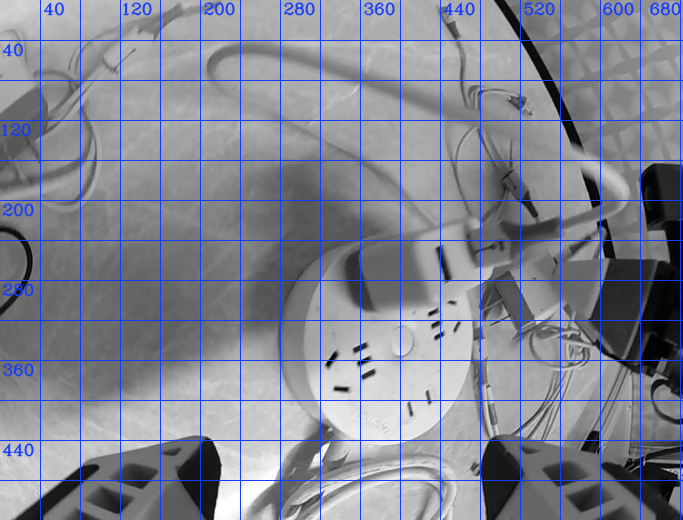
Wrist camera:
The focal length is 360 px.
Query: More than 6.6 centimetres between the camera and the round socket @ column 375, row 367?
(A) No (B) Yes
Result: (B)
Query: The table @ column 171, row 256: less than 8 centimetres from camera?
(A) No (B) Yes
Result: (A)
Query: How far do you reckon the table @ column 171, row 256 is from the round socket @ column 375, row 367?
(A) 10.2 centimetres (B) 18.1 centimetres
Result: (A)
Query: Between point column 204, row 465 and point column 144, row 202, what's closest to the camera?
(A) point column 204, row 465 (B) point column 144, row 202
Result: (A)
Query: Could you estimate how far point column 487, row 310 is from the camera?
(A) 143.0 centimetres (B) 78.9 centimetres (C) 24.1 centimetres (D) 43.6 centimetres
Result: (C)
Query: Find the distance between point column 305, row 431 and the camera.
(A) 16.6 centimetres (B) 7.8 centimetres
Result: (A)
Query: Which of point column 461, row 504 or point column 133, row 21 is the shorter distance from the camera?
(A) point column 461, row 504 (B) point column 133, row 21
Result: (B)
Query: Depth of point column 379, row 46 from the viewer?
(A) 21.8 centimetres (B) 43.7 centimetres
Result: (A)
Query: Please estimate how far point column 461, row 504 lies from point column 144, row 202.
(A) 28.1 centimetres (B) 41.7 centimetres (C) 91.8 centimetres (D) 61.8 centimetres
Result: (A)
